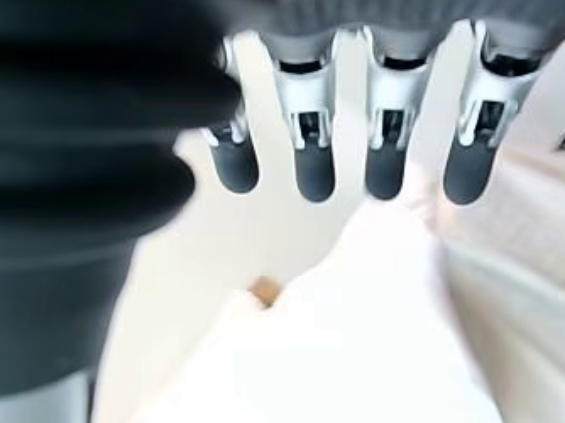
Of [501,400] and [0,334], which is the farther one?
[501,400]

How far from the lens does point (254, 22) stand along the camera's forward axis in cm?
7.1

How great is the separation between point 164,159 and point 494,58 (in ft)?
0.294

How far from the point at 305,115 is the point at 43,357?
11.2 centimetres

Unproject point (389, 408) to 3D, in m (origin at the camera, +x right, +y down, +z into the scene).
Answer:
(0.106, 0.194, 0.502)

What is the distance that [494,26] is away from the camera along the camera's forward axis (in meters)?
0.100

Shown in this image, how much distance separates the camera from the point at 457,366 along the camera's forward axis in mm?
485

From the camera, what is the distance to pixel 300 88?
0.489ft

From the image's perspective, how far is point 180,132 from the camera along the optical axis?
2.66 inches

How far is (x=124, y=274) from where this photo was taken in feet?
0.222

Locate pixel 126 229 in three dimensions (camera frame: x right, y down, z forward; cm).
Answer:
(-1.8, 0.2, 6.2)

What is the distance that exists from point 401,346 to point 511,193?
274 mm

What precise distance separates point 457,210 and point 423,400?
0.254 meters

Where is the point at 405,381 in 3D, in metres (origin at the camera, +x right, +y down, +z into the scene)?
(0.121, 0.168, 0.506)

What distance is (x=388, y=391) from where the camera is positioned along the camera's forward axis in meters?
0.510

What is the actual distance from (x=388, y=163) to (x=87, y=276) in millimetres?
126

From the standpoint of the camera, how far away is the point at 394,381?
0.512 metres

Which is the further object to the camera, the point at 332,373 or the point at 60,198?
the point at 332,373

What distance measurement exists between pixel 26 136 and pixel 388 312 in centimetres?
53.0

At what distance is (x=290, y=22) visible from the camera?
0.289 ft
